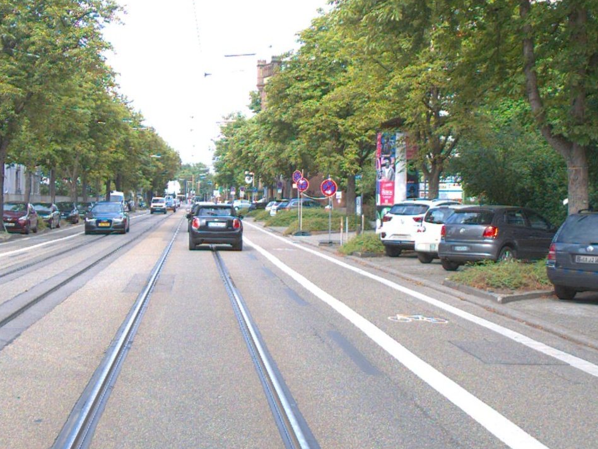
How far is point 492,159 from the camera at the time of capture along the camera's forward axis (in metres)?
39.9

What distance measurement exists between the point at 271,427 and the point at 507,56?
2022cm

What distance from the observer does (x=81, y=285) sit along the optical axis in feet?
59.4

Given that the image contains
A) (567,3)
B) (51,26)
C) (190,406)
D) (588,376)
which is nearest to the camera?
(190,406)

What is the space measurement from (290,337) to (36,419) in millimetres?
4962

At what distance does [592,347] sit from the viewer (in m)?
11.7

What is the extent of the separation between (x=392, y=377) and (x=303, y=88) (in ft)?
139

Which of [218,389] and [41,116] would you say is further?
[41,116]

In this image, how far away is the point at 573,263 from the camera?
54.4 feet

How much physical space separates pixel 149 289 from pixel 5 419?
1072cm

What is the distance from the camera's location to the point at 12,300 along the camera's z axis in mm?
15322

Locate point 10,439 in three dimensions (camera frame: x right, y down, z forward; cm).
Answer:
(-184, 131, 640)

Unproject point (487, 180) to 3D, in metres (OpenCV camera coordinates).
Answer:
(7.33, -1.63, 40.49)

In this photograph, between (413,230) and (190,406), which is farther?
(413,230)

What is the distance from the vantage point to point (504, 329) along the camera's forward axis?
13.1 metres

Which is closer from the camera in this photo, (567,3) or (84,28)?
(567,3)

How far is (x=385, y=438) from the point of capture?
22.2ft

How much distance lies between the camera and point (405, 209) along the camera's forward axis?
30221 mm

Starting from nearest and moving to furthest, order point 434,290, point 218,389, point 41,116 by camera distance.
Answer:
point 218,389, point 434,290, point 41,116

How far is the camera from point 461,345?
11.5 meters

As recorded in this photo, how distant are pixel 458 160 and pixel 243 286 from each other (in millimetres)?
24862

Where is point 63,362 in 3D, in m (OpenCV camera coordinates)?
(-2.21, 1.24, 9.45)

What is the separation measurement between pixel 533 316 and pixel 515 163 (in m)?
25.4
